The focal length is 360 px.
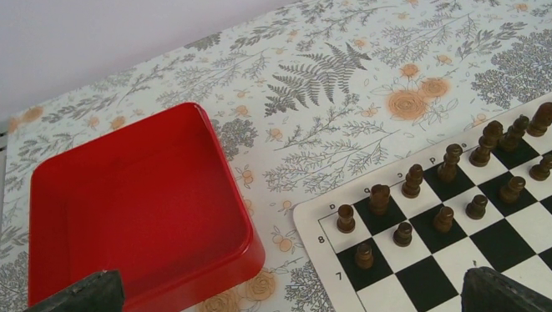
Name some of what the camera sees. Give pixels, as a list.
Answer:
- red square plastic tray (229, 185)

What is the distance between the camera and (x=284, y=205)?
1.178 feet

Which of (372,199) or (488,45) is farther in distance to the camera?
(488,45)

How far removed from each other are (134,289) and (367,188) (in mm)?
238

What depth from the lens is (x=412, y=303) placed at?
0.942ft

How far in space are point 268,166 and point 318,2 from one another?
0.298 meters

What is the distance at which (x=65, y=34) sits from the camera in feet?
1.570

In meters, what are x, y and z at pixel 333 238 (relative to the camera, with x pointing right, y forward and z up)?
(0.053, 0.330, -0.076)

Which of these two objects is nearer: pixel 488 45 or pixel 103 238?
pixel 103 238

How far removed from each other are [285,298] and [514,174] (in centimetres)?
24.2

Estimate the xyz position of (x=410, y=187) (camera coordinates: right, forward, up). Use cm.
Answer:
(12.4, 32.9, -2.9)

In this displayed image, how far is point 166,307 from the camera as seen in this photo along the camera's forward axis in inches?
11.74

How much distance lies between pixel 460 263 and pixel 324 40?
1.072ft

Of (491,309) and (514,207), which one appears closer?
(491,309)

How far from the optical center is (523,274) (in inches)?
11.20

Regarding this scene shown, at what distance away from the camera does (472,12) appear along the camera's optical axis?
0.475 m

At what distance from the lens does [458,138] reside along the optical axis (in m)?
0.368

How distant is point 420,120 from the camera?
0.390 meters
